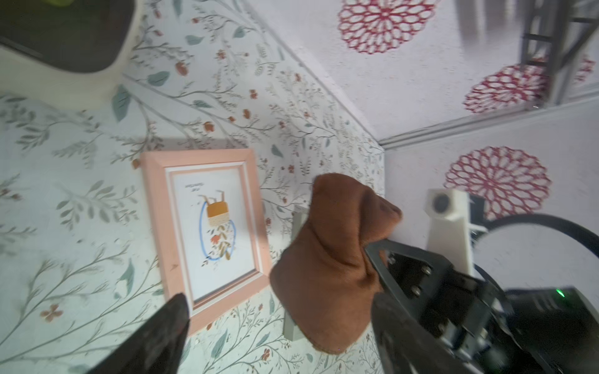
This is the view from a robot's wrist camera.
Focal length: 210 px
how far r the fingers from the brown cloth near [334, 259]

105 mm

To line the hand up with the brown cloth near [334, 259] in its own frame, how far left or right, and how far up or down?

44 mm to the right, 54 mm down

